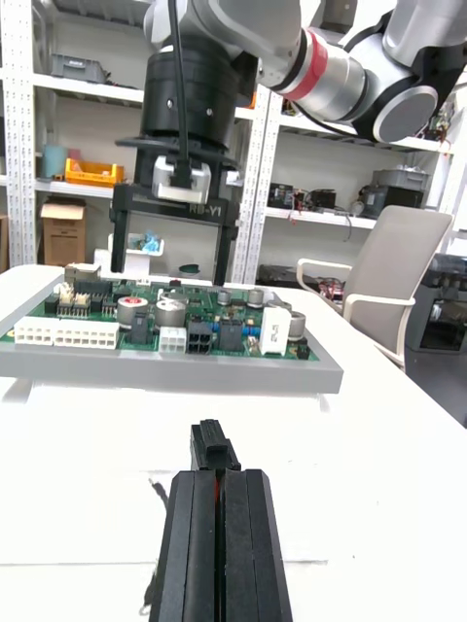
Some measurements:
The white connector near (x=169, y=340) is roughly 0.014m across.
